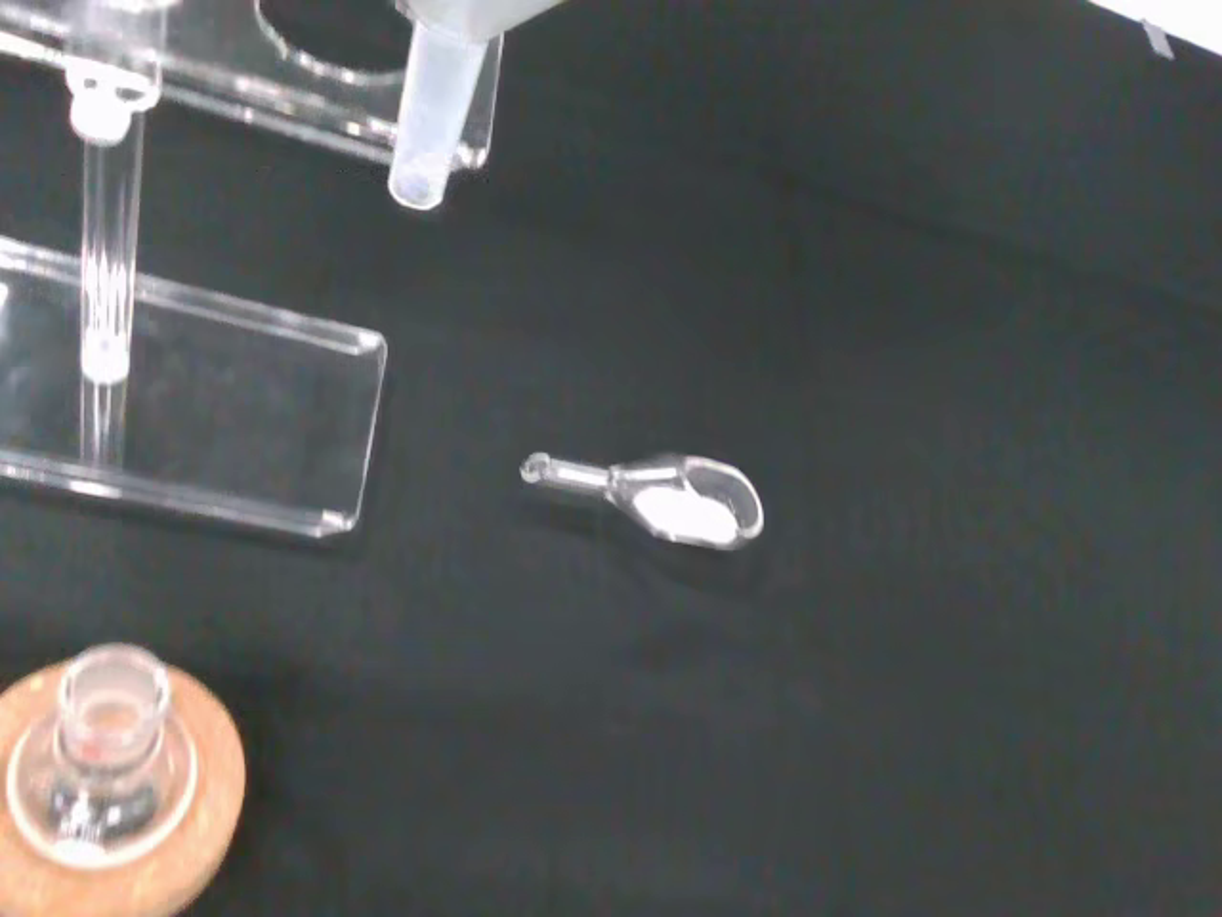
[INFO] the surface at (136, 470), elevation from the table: 0 mm.
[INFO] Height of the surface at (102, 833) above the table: 34 mm.
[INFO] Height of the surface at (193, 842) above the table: 30 mm.
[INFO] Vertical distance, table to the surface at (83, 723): 86 mm.
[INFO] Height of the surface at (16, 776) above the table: 34 mm.
